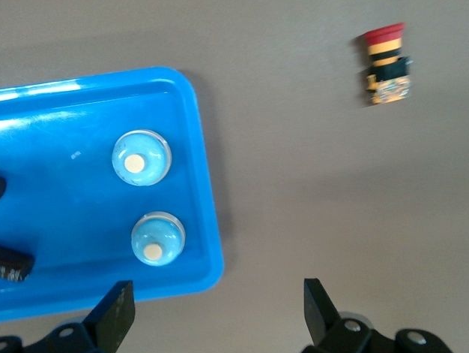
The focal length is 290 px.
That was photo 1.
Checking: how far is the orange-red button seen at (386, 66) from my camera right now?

30.3 cm

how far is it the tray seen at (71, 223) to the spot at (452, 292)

52.8 cm

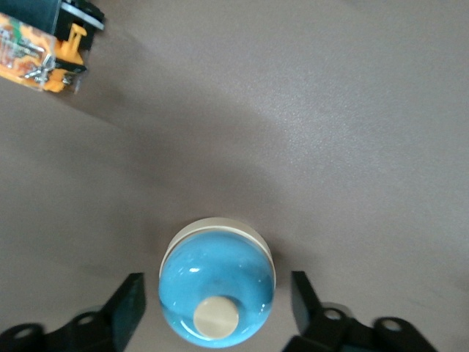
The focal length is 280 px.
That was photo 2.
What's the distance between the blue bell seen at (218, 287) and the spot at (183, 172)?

6.1 cm

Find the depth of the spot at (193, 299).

12.7 cm

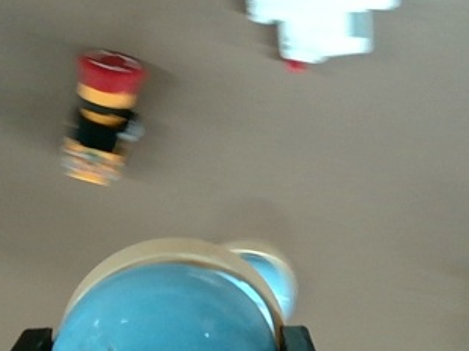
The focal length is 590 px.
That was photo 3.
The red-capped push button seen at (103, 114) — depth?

34.3 cm

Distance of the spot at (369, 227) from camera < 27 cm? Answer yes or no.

No

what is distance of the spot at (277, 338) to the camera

15.2 cm

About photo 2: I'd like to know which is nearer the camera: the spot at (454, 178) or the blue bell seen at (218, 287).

The blue bell seen at (218, 287)

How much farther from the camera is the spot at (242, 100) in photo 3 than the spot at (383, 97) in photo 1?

5.6 cm

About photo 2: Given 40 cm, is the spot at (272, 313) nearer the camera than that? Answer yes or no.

Yes

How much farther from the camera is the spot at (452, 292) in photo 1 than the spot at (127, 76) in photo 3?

7.4 cm

